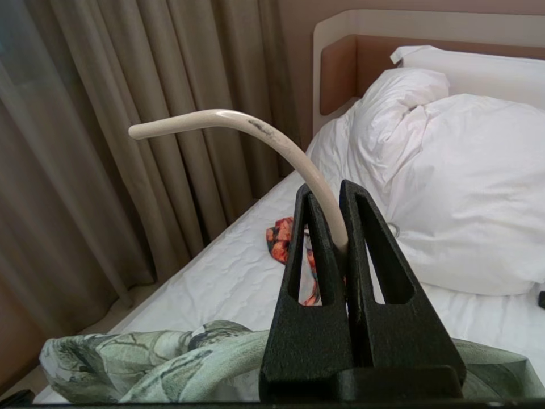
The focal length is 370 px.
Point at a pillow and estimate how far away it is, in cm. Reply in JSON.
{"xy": [525, 195], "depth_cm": 94.5}
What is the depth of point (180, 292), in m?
1.109
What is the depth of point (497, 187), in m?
0.955
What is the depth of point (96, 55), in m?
1.373
